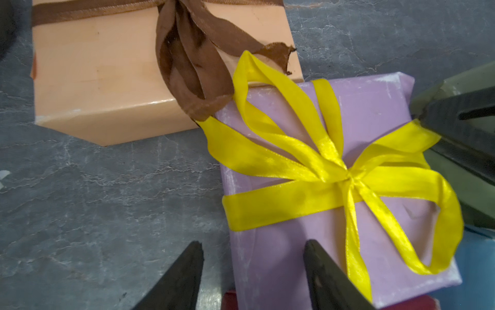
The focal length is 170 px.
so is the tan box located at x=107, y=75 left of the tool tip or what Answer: Yes.
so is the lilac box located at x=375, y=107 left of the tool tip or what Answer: No.
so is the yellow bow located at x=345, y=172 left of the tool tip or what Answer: No.
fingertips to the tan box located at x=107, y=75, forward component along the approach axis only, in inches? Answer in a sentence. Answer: Looking down the gripper's axis, the fingertips are behind the tan box located at x=107, y=75 by 2.2 inches.
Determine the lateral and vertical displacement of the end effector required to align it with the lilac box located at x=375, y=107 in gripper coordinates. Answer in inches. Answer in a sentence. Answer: The alignment correction needed for the lilac box located at x=375, y=107 in the end effector's frame is 3.3 inches right and 2.4 inches up.
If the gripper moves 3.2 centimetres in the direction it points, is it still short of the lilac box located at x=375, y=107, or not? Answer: Yes.
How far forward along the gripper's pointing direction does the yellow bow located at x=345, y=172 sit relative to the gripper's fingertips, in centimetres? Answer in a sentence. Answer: The remaining forward travel before the fingers are even with the yellow bow located at x=345, y=172 is 1.8 centimetres.
